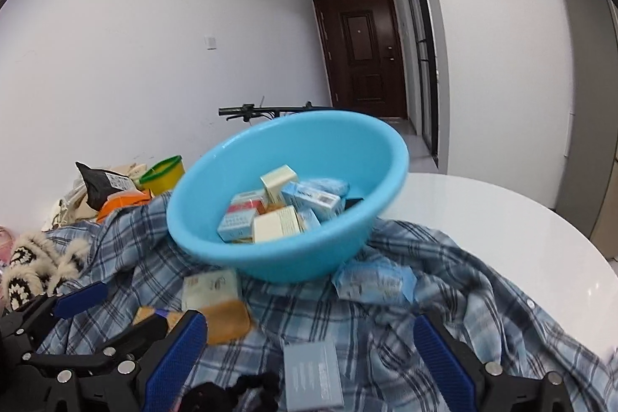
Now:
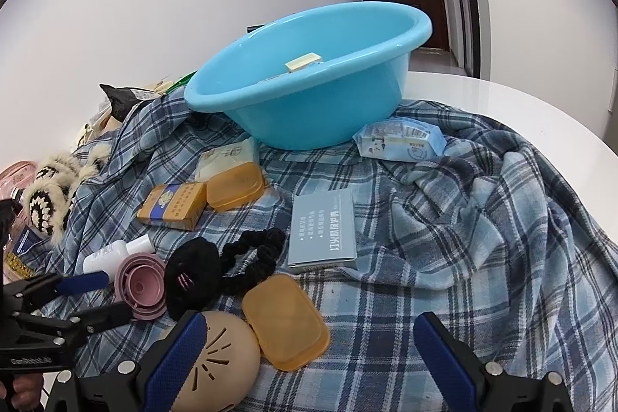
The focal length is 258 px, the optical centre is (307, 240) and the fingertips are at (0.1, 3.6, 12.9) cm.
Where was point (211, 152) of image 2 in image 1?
[195, 280]
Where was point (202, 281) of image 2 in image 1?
out of view
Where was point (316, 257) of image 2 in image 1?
[311, 405]
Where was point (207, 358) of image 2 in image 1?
out of view
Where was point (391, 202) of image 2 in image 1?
[369, 350]
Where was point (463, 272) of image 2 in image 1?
[429, 405]
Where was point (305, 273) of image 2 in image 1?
out of view
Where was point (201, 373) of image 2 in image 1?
out of view
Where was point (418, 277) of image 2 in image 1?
out of view
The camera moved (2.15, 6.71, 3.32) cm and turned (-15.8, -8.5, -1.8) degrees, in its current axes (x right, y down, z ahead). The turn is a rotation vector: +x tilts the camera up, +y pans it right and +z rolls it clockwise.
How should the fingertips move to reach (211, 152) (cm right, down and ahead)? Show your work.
Match in image 1: (195, 280)
Lens distortion: too large to triangulate
Estimated depth ≈ 28.3 cm
Right of the camera ≈ -11.6 cm
Down from the camera ≈ -10.6 cm
From the fingertips = (right, down, depth) − fingertips = (-11.6, -10.6, 28.3) − (0.1, 3.6, 12.9) = (-11.7, -14.2, 15.4) cm
Would the fingertips close on that exact spot? no
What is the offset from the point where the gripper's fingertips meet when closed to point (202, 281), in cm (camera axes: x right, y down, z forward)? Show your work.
Match in image 1: out of view, so can't triangulate
Estimated depth ≈ 15.7 cm
Right of the camera ≈ -6.9 cm
Down from the camera ≈ 2.7 cm
From the fingertips = (right, down, depth) − fingertips = (-6.9, 2.7, 15.7) − (0.1, 3.6, 12.9) = (-7.0, -0.9, 2.8) cm
Would the fingertips close on that exact spot? no
